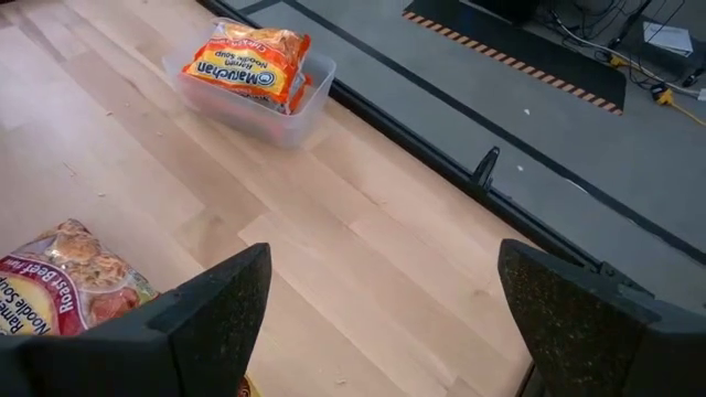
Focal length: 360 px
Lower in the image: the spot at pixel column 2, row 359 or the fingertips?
In the image, the spot at pixel column 2, row 359 appears lower than the fingertips.
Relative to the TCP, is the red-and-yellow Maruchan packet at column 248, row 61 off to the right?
no
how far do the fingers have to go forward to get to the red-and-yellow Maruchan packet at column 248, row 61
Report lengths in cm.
About 35.2 cm.
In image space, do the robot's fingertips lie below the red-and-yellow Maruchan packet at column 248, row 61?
Yes.
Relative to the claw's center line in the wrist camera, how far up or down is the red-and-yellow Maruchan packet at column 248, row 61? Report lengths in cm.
Should be 5.8 cm up.
